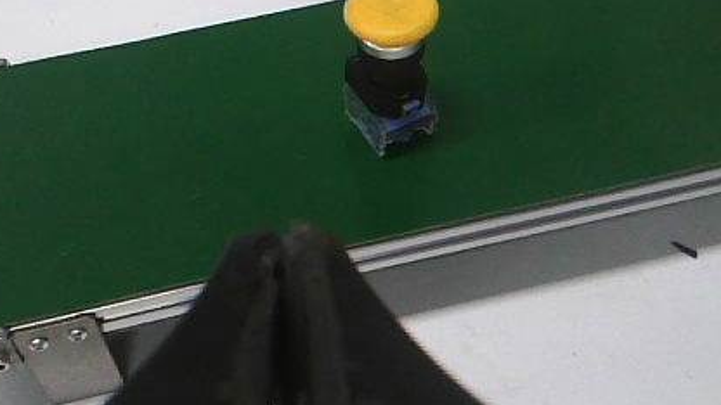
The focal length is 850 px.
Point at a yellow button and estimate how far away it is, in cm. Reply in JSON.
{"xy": [392, 11], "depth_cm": 33.0}
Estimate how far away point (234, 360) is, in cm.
8.3
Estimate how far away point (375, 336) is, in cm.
8.7
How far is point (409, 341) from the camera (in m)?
0.087
